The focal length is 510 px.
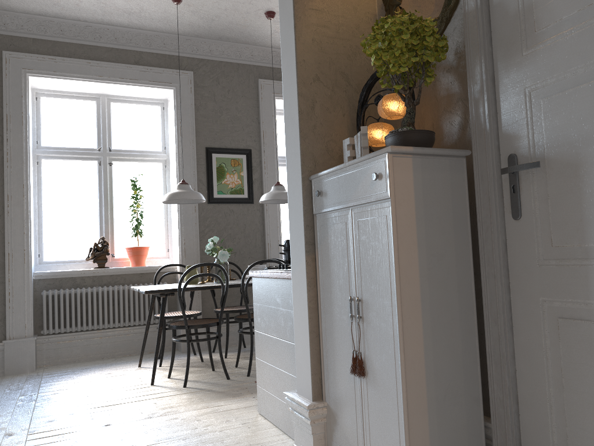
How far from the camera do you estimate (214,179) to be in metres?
5.59

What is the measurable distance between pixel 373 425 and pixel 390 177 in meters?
0.91

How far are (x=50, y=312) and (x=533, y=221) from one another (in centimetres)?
467

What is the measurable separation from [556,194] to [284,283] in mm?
1459

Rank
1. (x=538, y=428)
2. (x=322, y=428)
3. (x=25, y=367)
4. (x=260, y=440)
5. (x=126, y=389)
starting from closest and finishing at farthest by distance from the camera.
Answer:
1. (x=538, y=428)
2. (x=322, y=428)
3. (x=260, y=440)
4. (x=126, y=389)
5. (x=25, y=367)

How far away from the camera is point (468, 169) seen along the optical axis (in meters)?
2.01

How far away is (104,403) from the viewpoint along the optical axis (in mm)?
3482

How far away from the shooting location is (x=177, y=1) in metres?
4.60

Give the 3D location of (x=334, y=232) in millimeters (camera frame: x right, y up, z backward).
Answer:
(64, -38, -2147)

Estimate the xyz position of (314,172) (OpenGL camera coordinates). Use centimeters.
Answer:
(-2, 23, -235)

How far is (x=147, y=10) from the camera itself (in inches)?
190

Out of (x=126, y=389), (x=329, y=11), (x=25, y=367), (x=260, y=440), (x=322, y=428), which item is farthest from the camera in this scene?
(x=25, y=367)

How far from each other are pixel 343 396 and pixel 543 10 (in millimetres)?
1592

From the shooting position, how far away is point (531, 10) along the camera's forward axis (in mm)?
1709

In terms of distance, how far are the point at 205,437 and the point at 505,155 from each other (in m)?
2.07

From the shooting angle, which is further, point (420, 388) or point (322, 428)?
point (322, 428)

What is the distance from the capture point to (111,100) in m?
5.57

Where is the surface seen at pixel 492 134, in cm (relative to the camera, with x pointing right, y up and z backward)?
(62, 32, -184)

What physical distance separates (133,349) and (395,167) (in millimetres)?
4404

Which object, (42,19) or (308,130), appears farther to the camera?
(42,19)

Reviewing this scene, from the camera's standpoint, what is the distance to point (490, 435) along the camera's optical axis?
6.16ft

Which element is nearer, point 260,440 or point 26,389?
point 260,440

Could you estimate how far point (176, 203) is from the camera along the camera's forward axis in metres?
4.66
